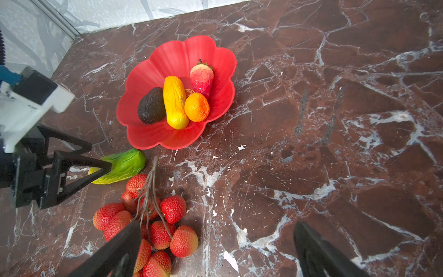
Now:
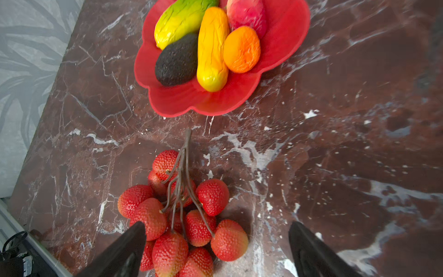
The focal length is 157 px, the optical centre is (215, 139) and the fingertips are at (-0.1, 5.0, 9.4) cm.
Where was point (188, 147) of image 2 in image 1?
[155, 170]
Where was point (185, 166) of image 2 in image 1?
[152, 184]
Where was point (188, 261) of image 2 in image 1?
[150, 260]
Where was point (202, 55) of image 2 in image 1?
[169, 105]
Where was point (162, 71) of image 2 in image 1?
[142, 112]
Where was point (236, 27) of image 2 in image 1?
[194, 89]
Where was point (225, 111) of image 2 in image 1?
[185, 145]
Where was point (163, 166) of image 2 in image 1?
[135, 186]
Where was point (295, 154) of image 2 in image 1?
[232, 174]
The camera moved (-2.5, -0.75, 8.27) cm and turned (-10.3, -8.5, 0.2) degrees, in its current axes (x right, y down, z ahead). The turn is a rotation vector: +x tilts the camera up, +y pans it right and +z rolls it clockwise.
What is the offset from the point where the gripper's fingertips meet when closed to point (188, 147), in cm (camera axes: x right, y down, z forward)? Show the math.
Match in image 1: (155, 170)
Lens distortion: small
Corrected for the turn = (155, 170) rotated by (10.3, 8.5, -0.2) degrees = (181, 141)
Shift in x = 181 - 188 = -7 px, too small to triangulate
Depth by eye ≈ 16.2 cm
Right of the camera = (x - centre x) × depth / focal length = (188 - 215) × 16.2 / 157 = -2.8 cm
Down from the camera = (y - centre y) × depth / focal length = (147 - 139) × 16.2 / 157 = 0.8 cm
Offset = (right, down, depth) - fingertips = (-2.8, 0.8, 16.2) - (-0.1, 5.0, 9.4) = (-2.7, -4.2, 6.8) cm
Would closing now pinch that exact spot? no
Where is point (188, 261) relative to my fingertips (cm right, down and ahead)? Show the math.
Match in image 1: (150, 260)
Lens distortion: small
Corrected for the turn = (150, 260) rotated by (10.3, 8.5, -0.2) degrees = (181, 216)
Shift in y = 216 - 261 = -45 px
Pixels from centre = 216 - 139 = 77 px
Depth = (focal length × move down - pixels from centre × move ahead) / shift = (157 × (-0.75) - 77 × 8.27) / (-45) = (-117.75 - 636.79) / (-45) = -754.54 / (-45) = 16.8 cm
Right of the camera ≈ -3.0 cm
Down from the camera ≈ 12.3 cm
Offset = (right, down, depth) - fingertips = (-3.0, 12.3, 16.8) - (-0.1, 5.0, 9.4) = (-2.9, 7.3, 7.4) cm
Would closing now pinch that exact spot? no
